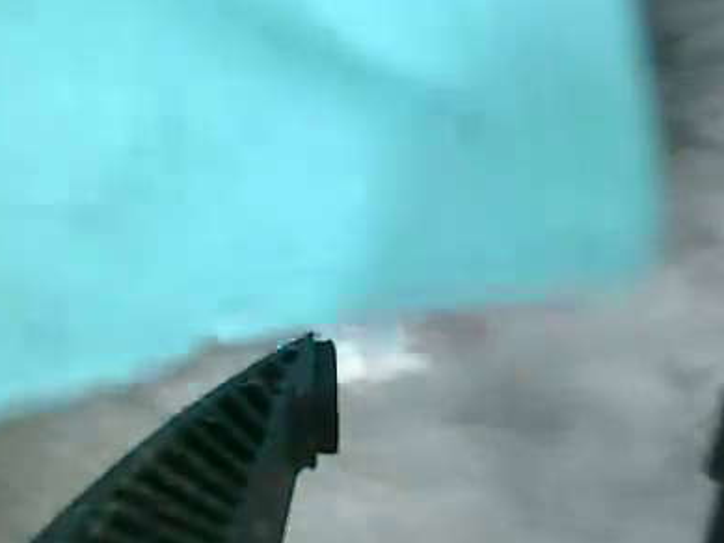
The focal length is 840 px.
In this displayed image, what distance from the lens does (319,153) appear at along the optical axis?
0.478 ft

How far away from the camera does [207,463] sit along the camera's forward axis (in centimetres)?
10.5

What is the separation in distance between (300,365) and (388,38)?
2.13 inches

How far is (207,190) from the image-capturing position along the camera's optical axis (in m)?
0.151

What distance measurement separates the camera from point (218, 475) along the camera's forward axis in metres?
0.103

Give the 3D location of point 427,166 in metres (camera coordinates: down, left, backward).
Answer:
(-0.018, -0.011, -0.145)

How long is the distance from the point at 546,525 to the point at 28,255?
0.386 feet

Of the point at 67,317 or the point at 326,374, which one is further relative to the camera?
the point at 67,317

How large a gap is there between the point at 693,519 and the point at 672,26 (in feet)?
0.331

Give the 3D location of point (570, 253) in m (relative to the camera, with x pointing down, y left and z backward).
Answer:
(-0.003, -0.037, -0.150)

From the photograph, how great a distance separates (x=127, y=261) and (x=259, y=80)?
4.4 centimetres

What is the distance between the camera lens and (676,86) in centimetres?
13.6

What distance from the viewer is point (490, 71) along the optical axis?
0.446ft

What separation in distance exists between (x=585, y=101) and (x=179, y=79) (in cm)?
6.8

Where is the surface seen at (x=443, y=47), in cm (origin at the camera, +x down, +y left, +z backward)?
(-3.6, -1.3, -13.5)

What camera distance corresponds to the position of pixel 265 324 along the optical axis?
0.535 feet

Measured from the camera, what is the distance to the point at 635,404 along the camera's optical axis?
0.163 metres

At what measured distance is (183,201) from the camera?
0.502ft

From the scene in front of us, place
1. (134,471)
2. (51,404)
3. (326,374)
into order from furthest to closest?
1. (51,404)
2. (326,374)
3. (134,471)

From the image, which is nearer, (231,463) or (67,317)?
(231,463)

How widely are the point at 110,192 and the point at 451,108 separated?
0.207ft

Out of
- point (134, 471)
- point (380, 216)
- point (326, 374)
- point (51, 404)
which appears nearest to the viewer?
point (134, 471)

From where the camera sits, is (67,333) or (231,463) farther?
(67,333)
